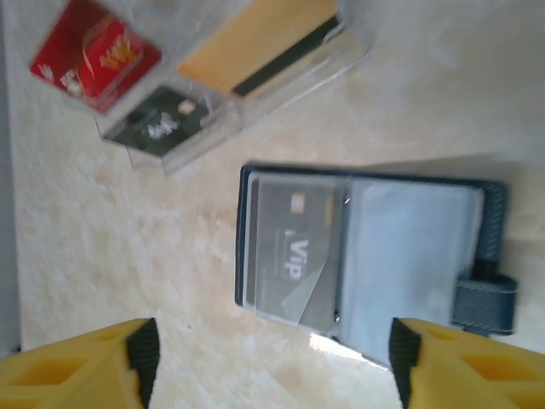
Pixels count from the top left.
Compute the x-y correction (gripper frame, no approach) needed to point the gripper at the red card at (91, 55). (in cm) 11.9 cm left, 6.8 cm up
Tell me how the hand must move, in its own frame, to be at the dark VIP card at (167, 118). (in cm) 7.6 cm left, 2.5 cm up, 17.7 cm forward
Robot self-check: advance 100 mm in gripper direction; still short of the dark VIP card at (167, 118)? yes
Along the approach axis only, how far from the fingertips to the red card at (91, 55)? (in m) 0.171 m
